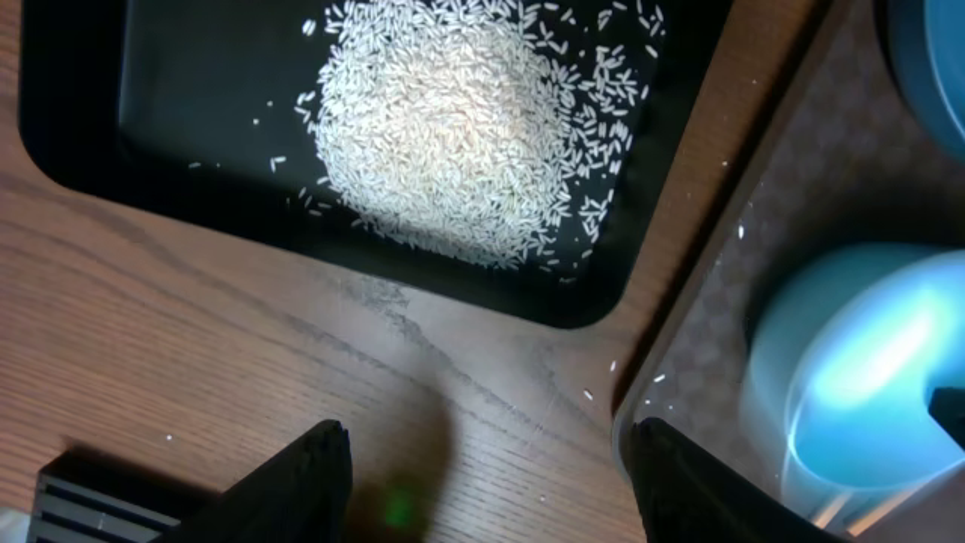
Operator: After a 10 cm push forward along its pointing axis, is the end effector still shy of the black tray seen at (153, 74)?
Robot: yes
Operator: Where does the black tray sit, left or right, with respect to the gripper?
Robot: left
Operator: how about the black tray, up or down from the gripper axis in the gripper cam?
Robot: up
